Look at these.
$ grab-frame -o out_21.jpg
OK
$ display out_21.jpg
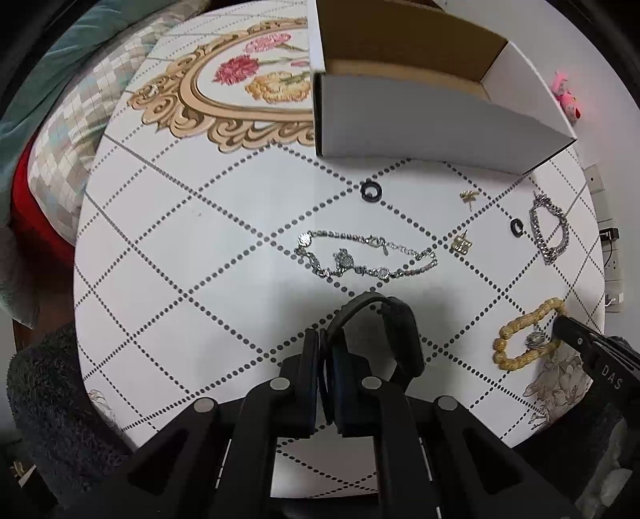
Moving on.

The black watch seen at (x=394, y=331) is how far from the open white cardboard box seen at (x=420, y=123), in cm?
11.0 centimetres

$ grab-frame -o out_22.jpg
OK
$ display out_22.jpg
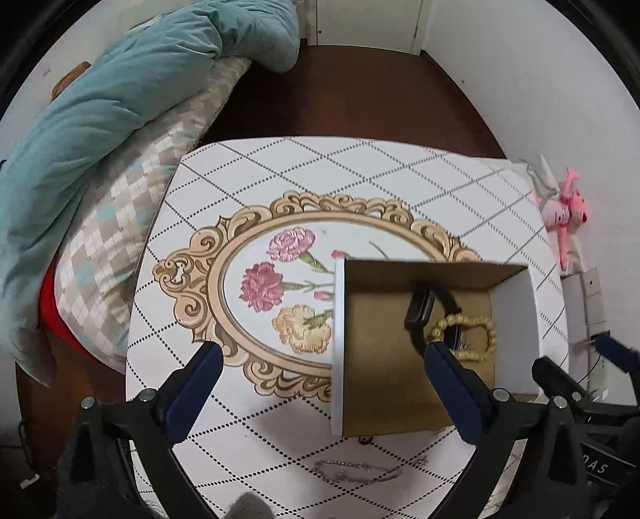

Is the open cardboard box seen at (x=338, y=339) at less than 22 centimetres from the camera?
yes

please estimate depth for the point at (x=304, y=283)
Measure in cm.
23.1 centimetres

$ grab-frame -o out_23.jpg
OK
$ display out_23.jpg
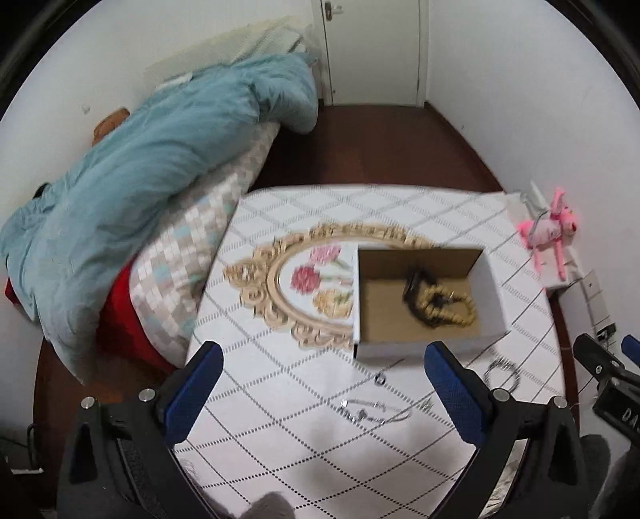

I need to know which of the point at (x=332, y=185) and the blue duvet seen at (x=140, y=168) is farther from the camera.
the point at (x=332, y=185)

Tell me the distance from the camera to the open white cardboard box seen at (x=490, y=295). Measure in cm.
26.0 centimetres

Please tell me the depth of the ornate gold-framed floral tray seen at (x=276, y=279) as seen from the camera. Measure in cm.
35.6 centimetres

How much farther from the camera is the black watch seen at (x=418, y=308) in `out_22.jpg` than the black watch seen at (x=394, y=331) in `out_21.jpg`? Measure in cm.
9.2 centimetres

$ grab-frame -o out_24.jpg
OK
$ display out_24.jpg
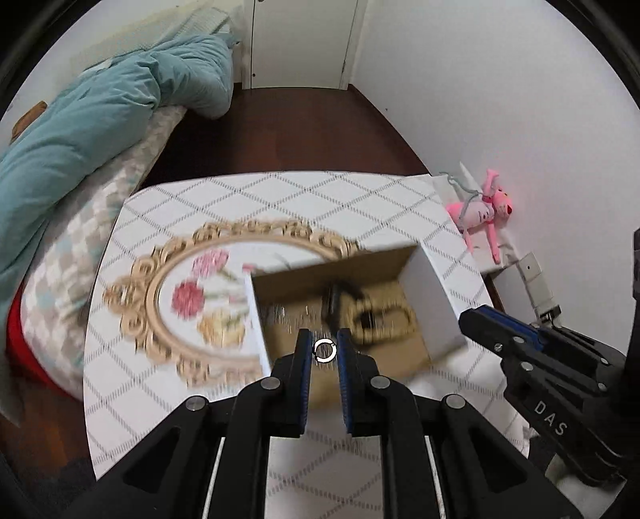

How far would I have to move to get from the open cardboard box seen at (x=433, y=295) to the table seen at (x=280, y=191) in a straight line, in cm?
25.6 centimetres

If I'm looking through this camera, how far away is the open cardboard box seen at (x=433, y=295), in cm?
23.2 centimetres

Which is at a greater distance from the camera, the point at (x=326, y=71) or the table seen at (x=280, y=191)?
the point at (x=326, y=71)

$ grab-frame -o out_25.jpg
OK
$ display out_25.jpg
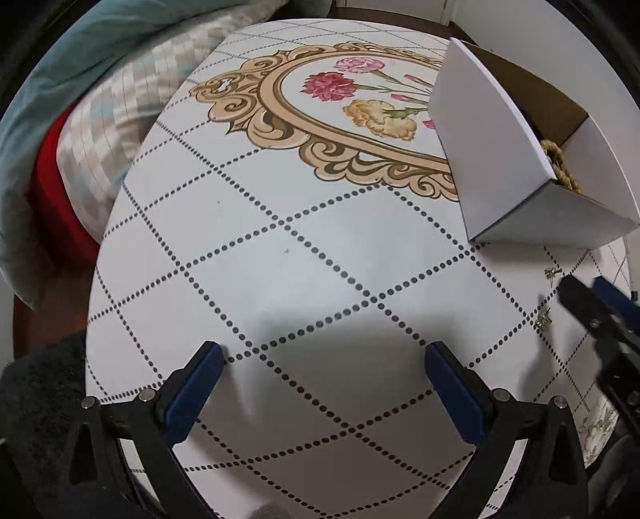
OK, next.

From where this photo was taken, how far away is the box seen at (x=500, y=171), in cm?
8.4 centimetres

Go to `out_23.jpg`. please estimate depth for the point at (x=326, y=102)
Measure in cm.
185.2 centimetres

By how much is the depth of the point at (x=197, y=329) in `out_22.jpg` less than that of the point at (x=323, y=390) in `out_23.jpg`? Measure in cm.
5.0 centimetres

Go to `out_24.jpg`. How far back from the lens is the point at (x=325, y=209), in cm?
34.2 centimetres

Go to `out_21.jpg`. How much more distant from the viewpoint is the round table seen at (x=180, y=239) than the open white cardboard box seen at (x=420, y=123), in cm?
3.2 centimetres

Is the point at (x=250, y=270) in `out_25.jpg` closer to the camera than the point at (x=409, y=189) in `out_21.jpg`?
yes

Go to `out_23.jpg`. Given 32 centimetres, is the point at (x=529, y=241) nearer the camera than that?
no

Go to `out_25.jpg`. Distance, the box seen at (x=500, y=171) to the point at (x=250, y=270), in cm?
13.2 centimetres

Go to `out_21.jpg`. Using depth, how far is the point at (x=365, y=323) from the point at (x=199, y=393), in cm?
11.5 centimetres

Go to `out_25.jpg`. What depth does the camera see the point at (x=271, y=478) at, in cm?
9.6 centimetres

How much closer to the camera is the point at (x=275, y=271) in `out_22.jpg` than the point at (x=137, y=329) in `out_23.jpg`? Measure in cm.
10.3 centimetres

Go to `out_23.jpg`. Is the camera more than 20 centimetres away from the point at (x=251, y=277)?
yes

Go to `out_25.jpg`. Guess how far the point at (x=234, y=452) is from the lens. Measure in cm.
10.0 centimetres

